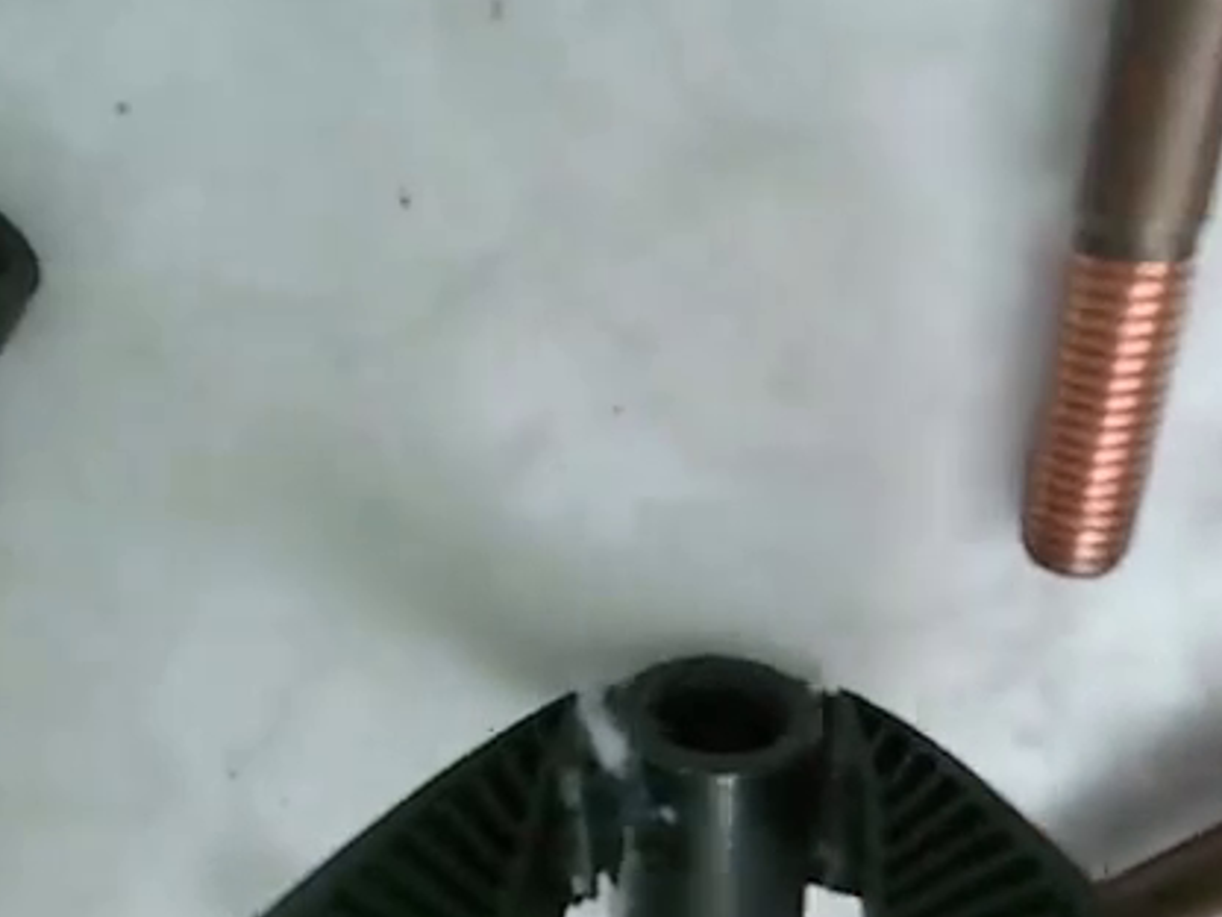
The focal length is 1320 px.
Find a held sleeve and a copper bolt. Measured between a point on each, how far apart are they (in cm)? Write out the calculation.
Held sleeve: pixel (712, 912), depth ≈ 12.3 cm
Copper bolt: pixel (1150, 224), depth ≈ 10.8 cm
Gap in the image plane ≈ 7.0 cm
Depth gap = 12.3 - 10.8 = 1.5 cm
Total distance = √(gap in the image plane² + depth gap²) = √(7.0² + 1.5²) = 7.2 cm
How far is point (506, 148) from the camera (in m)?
0.114
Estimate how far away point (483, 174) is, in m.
0.115
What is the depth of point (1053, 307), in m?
0.121
